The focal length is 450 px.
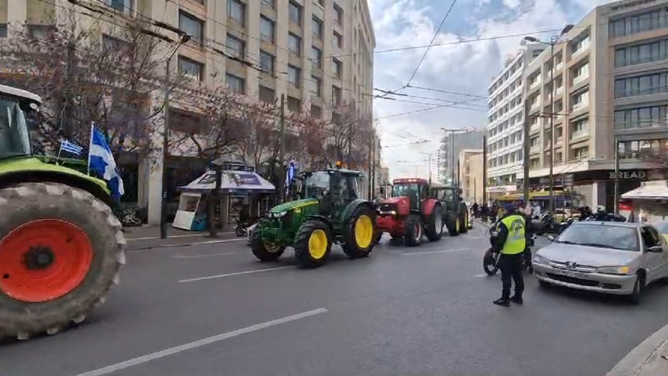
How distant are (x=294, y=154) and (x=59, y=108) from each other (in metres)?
16.7

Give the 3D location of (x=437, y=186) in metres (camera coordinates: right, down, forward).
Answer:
(4.61, -0.08, 20.08)

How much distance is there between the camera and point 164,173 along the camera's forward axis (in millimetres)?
17734

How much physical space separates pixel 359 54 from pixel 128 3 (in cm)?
3611

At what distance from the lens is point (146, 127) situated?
15.7 metres

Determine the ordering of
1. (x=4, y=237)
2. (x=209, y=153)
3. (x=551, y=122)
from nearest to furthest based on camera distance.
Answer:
(x=4, y=237) < (x=209, y=153) < (x=551, y=122)

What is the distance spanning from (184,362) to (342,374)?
1554 mm

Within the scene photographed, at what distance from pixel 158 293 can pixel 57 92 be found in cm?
830

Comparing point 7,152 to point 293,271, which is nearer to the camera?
point 7,152

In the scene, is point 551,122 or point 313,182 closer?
point 313,182

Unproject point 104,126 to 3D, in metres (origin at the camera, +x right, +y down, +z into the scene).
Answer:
(-7.18, -1.93, 14.02)

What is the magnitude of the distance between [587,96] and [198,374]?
181 ft

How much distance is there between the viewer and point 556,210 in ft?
107

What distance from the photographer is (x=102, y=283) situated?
5.48 m

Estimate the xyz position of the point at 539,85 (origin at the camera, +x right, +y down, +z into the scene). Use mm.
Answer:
(29617, -14790, 64688)

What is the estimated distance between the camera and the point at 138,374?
13.5 ft

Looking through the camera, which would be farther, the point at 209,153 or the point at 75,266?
the point at 209,153

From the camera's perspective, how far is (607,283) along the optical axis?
7.32 meters

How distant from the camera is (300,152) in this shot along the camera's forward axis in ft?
95.7

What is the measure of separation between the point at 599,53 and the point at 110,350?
54757mm

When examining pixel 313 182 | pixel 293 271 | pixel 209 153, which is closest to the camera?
pixel 293 271

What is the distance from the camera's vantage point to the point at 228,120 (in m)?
21.1

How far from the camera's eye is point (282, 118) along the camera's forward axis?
866 inches
